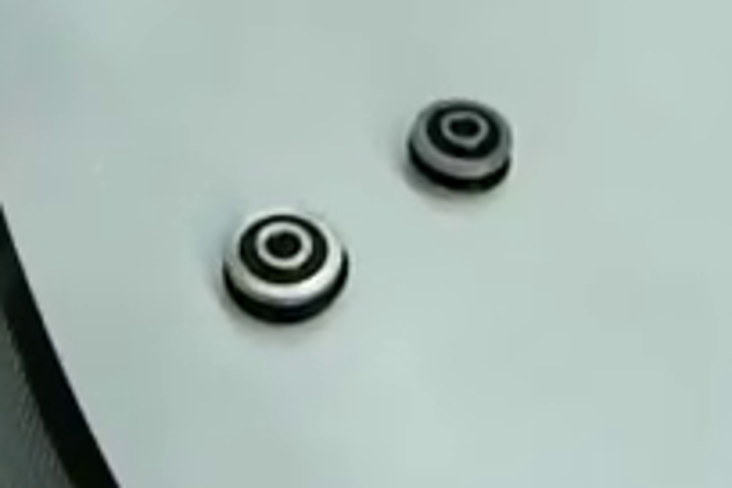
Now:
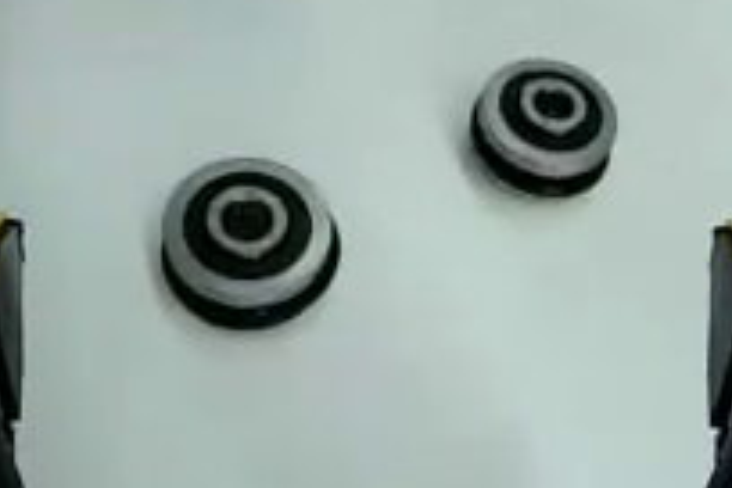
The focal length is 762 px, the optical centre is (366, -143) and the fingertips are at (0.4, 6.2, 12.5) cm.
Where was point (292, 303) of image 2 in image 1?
[321, 299]
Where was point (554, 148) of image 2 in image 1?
[470, 157]
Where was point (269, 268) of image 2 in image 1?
[304, 275]
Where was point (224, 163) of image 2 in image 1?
[259, 209]
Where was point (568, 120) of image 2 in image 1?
[476, 136]
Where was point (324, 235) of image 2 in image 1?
[336, 248]
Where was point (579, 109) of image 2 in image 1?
[483, 128]
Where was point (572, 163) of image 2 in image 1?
[485, 165]
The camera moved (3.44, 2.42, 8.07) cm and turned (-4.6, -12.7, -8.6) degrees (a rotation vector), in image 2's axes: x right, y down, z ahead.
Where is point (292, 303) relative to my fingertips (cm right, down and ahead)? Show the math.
In image 1: (321, 299)
Lens distortion: noticeable, but triangulation still works here
Without the rotation = (321, 299) rotated by (4.6, 12.7, 8.6) degrees = (430, 223)
Shift in x = 430 − 292 = 138 px
Pixels from centre = 430 − 366 = 64 px
Depth = (focal length × move right − pixels from centre × move ahead) / shift = (762 × 3.44 − 64 × 8.07) / 138 = (2621.28 − 516.48) / 138 = 2104.8 / 138 = 15.3 cm
Right of the camera ≈ -1.7 cm
Down from the camera ≈ 10.3 cm
From the fingertips = (right, down, depth) − fingertips = (-1.7, 10.3, 15.3) − (0.4, 6.2, 12.5) = (-2.1, 4.1, 2.8) cm
Between the fingers? no
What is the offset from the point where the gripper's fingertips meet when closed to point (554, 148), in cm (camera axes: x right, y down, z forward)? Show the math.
In image 1: (470, 157)
Lens distortion: too large to triangulate
Estimated depth ≈ 19.6 cm
Right of the camera ≈ 5.2 cm
Down from the camera ≈ 8.1 cm
From the fingertips = (right, down, depth) − fingertips = (5.2, 8.1, 19.6) − (0.4, 6.2, 12.5) = (4.8, 1.9, 7.1) cm
Between the fingers? no
